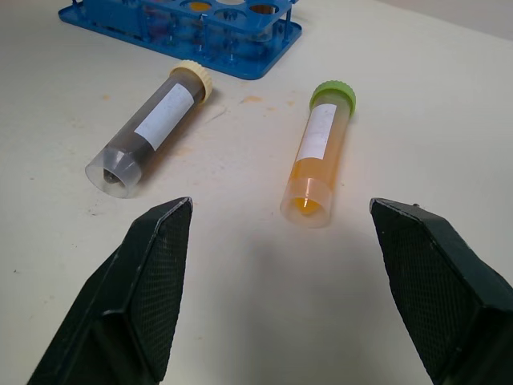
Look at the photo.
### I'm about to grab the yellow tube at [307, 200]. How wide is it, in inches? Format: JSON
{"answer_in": 1.1}

